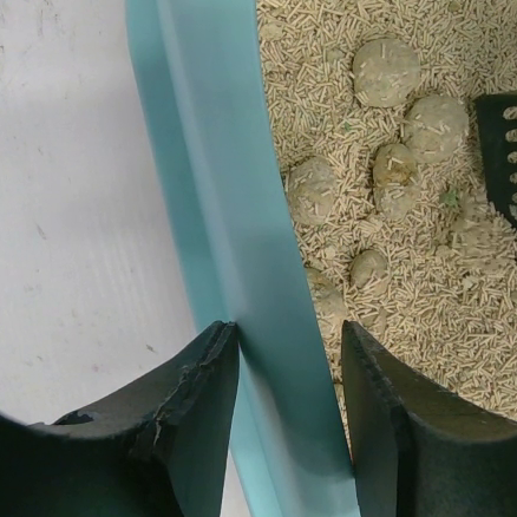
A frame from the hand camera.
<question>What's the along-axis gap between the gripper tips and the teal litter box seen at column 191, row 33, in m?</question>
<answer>About 0.027 m along the axis.</answer>
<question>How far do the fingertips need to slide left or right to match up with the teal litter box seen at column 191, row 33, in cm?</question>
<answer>Should be 2.3 cm to the left.</answer>
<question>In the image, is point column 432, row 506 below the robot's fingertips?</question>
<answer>Yes.</answer>
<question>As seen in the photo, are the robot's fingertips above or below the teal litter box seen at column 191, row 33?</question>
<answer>In the photo, the robot's fingertips are below the teal litter box seen at column 191, row 33.</answer>
